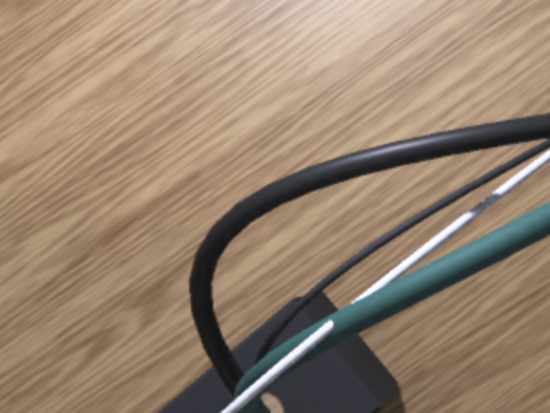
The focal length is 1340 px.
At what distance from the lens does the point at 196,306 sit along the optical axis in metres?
0.604

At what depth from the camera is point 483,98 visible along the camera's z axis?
0.787 meters

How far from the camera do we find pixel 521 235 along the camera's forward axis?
49.8 centimetres

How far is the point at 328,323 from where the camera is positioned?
514 millimetres
